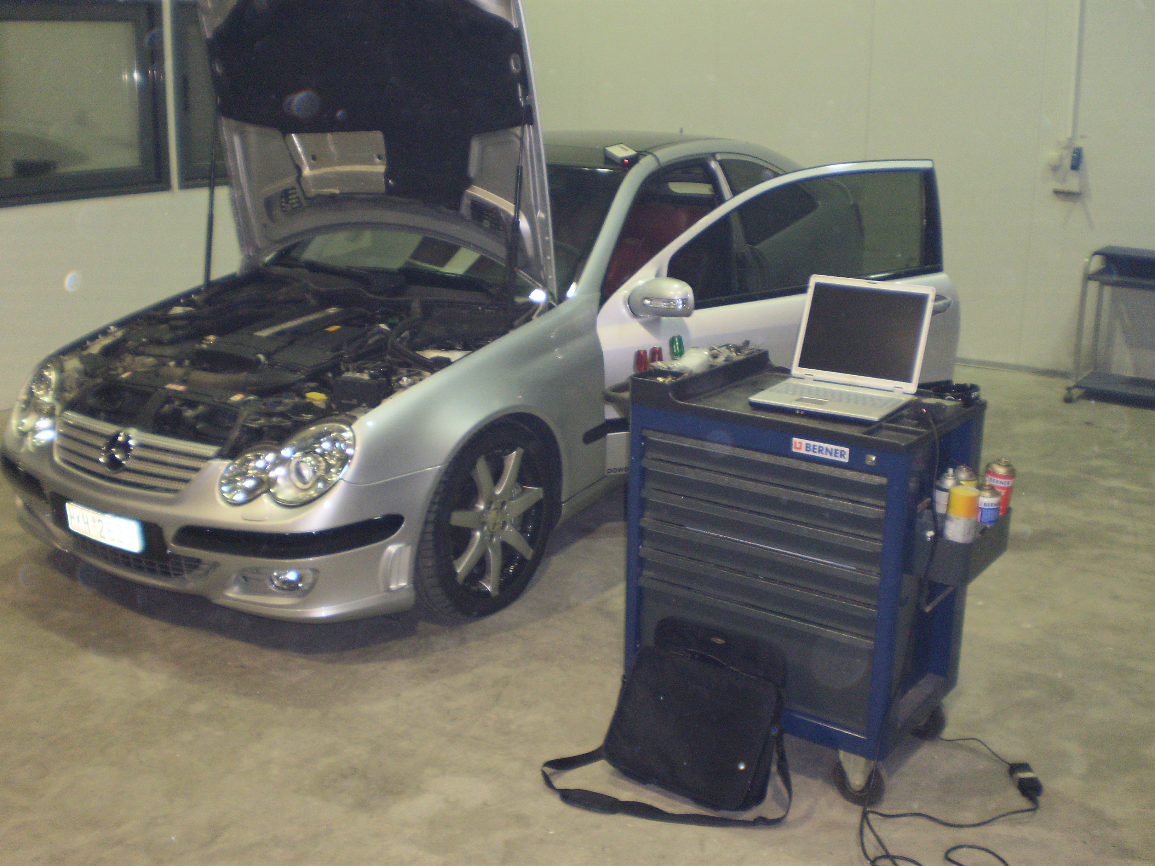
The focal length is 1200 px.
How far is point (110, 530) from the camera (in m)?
3.444
